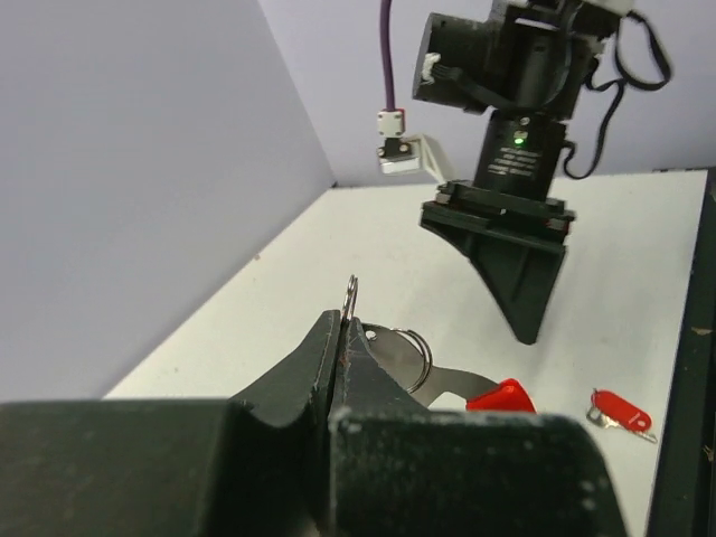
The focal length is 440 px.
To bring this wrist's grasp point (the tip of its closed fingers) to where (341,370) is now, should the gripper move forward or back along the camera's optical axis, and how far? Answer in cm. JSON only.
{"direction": "back", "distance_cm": 5.4}

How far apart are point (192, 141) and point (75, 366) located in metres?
0.413

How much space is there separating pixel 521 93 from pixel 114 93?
2.057 feet

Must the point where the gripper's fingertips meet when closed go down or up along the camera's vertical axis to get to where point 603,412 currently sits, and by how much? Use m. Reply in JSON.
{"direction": "down", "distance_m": 0.102}

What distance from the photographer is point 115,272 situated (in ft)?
2.262

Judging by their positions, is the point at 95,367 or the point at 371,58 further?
the point at 371,58

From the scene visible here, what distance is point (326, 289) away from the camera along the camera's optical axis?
696 millimetres

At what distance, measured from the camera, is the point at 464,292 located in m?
0.568

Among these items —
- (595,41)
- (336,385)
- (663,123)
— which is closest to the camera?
(336,385)

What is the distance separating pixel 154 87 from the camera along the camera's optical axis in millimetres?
711

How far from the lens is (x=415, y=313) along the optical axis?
571 millimetres

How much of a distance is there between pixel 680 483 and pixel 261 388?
0.368 meters

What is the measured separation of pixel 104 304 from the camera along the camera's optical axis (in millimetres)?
680

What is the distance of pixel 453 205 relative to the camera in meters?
0.322

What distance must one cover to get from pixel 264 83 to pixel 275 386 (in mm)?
910

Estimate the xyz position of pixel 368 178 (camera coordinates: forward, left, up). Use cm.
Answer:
(101.3, -3.0, 21.8)

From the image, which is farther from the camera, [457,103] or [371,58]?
[371,58]

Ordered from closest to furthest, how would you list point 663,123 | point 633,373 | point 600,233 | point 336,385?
point 336,385 → point 633,373 → point 600,233 → point 663,123

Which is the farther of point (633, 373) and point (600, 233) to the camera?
point (600, 233)

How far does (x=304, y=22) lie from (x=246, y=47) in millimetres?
121

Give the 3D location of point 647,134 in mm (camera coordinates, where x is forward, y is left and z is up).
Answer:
(652, -437, 208)

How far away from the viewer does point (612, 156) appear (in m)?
0.696

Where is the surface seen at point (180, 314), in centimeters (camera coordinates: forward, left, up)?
(78.1, 31.2, -7.4)

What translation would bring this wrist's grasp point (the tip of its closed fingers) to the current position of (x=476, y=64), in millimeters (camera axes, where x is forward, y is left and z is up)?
(135, -83, 153)

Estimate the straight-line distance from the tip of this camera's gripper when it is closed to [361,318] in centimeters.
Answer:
45.6

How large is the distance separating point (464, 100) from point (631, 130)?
504 mm

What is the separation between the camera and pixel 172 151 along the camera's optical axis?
2.442 feet
